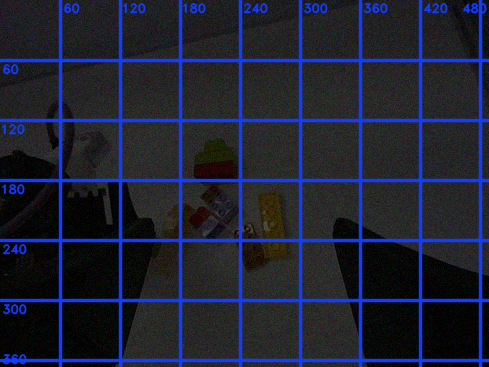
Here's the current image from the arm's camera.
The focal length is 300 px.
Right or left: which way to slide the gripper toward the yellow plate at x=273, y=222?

right

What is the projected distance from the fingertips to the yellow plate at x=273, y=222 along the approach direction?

161 mm

